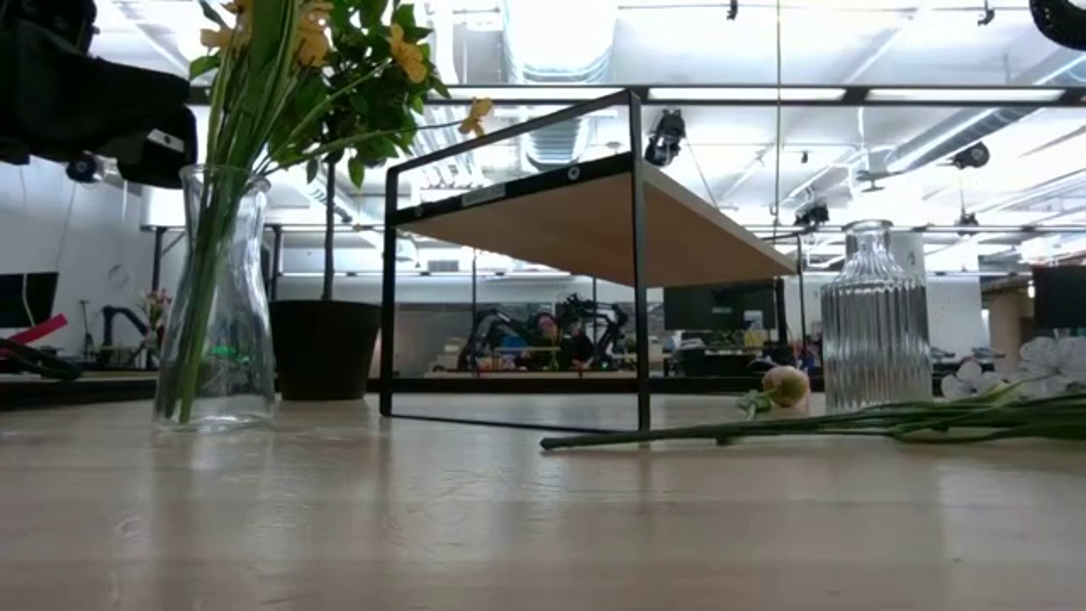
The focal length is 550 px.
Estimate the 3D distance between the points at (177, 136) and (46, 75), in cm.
11.0
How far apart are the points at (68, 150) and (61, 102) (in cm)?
4.7
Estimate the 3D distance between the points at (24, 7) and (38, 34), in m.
0.04
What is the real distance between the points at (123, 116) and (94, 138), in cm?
3.9
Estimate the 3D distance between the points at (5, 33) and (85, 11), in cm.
5.1
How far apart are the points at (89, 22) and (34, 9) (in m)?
0.03
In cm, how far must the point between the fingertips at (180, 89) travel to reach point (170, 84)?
0.5
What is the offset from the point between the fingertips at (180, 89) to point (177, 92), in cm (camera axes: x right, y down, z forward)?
0.1, 0.4, -0.4
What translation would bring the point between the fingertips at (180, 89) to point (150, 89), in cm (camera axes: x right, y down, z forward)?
-1.4, 0.2, -0.6
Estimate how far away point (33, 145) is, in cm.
32.9
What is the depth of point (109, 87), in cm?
31.3
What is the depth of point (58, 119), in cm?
30.8
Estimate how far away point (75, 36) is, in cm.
35.6
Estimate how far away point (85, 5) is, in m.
0.36
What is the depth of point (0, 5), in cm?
31.4
